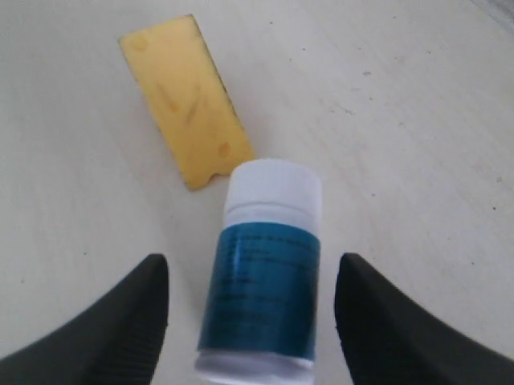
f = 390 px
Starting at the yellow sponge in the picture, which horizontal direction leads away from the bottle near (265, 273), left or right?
left
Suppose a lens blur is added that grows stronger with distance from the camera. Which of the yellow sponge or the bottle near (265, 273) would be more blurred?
the yellow sponge
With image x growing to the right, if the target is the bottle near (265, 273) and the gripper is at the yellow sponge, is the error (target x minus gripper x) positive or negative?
positive
